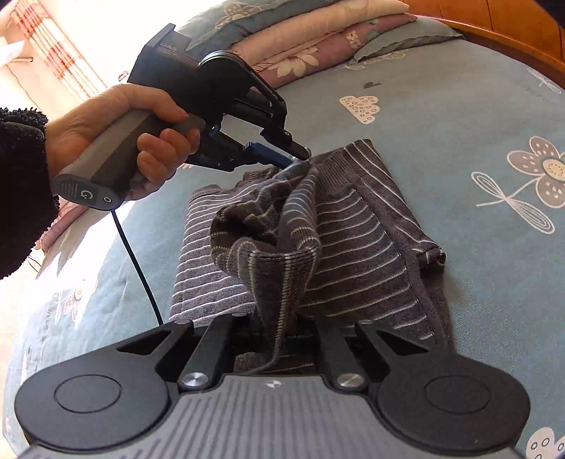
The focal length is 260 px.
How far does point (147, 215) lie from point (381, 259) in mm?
491

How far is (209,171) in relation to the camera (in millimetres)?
517

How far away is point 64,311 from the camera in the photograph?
0.496 metres

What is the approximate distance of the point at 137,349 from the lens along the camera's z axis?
6.9cm

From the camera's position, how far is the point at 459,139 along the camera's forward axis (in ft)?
0.927

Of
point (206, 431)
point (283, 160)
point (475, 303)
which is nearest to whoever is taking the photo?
point (206, 431)

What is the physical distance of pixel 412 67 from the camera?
0.462 metres

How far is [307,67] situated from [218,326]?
77.7cm

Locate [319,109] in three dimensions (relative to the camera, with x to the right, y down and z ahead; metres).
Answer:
(0.094, -0.269, 0.484)

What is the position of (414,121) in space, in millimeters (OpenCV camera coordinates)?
(224, -190, 342)

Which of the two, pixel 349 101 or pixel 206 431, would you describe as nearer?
pixel 206 431

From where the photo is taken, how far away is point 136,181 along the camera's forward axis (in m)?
0.165

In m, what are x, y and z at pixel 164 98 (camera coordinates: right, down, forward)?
(-0.086, -0.114, 0.174)

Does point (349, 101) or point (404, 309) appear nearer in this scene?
point (404, 309)

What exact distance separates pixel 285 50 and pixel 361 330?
31.09 inches

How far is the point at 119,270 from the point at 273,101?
42.5 cm

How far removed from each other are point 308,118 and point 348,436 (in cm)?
52.5

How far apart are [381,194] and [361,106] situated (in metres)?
0.264

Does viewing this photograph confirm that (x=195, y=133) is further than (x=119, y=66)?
No

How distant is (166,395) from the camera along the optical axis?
0.048m

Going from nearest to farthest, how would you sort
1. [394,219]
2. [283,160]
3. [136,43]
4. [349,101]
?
1. [394,219]
2. [283,160]
3. [349,101]
4. [136,43]

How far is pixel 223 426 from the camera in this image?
4.2 centimetres

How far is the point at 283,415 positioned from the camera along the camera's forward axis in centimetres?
4.5
